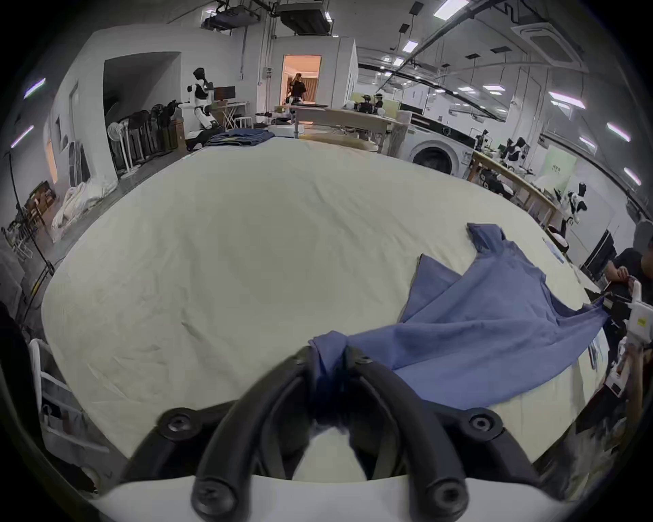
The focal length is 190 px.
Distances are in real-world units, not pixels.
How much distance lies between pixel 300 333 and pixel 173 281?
0.18 meters

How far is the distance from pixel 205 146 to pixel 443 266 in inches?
38.47

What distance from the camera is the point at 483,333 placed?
14.8cm

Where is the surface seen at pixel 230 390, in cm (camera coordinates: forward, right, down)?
(13.3, -8.5, 11.4)

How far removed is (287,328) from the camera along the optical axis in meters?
0.19

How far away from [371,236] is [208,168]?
0.51 meters

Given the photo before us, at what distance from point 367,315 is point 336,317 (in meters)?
0.04

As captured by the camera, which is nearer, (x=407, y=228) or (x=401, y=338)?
(x=401, y=338)

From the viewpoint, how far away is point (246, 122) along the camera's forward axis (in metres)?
3.19

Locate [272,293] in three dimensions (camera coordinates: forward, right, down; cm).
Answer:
(21.3, -6.2, 3.7)

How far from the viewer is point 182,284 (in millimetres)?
198

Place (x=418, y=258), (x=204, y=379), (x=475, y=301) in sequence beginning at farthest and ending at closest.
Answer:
1. (x=418, y=258)
2. (x=475, y=301)
3. (x=204, y=379)

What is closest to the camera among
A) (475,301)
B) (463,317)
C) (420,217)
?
(463,317)

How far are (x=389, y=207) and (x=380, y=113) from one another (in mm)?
2607

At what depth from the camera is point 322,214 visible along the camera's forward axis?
1.127 feet

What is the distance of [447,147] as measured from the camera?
43.78 inches

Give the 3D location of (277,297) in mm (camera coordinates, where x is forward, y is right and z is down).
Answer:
(211, -56, 40)

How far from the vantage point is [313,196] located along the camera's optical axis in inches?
15.37

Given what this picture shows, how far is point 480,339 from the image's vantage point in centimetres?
14.6

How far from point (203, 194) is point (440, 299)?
0.48m

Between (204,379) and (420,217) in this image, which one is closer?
(204,379)

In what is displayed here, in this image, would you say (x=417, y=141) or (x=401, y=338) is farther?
(x=417, y=141)

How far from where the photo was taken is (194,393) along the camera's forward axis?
0.12m
